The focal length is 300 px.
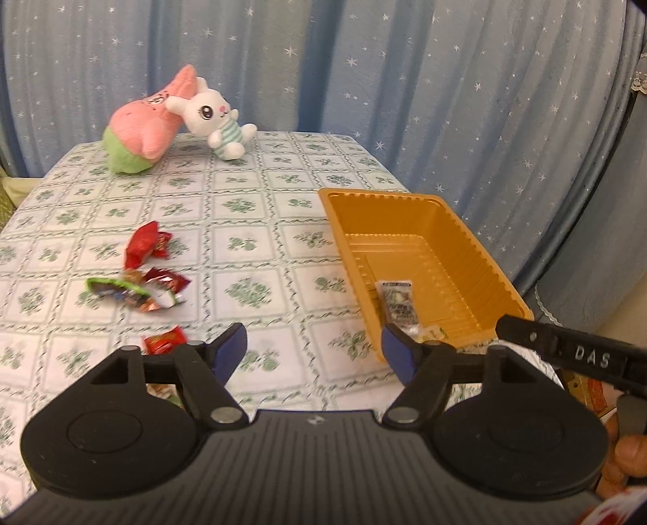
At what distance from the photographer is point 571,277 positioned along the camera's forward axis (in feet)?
2.819

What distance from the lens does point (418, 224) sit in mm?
477

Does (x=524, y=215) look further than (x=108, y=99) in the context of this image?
Yes

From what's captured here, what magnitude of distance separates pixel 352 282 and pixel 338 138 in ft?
1.981

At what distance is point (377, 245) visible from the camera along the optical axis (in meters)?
0.448

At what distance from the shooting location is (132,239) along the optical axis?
1.086ft

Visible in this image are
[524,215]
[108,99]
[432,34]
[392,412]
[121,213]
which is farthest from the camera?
[524,215]

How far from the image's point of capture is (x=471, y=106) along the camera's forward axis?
0.746m

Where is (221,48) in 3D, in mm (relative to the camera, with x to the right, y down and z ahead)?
(-260, -574, 663)

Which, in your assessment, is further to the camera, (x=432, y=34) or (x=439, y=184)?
(x=439, y=184)

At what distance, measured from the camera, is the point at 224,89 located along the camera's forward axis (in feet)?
2.445

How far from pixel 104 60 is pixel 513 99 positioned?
1.331m

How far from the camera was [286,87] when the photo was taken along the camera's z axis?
0.688 m

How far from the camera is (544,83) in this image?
701 millimetres

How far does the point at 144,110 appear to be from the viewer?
449 mm

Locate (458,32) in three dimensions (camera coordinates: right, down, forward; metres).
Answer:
(0.410, -0.638, 0.614)

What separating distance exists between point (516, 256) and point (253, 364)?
126.6cm

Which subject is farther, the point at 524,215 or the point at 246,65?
the point at 524,215

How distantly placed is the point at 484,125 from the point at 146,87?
1054 millimetres

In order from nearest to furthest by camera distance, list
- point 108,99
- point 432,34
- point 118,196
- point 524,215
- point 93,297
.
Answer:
point 93,297 → point 118,196 → point 432,34 → point 108,99 → point 524,215

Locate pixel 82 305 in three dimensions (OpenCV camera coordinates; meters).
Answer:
(-0.276, 0.059, 0.276)

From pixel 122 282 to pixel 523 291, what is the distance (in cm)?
145.5

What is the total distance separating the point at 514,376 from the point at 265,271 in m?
0.324
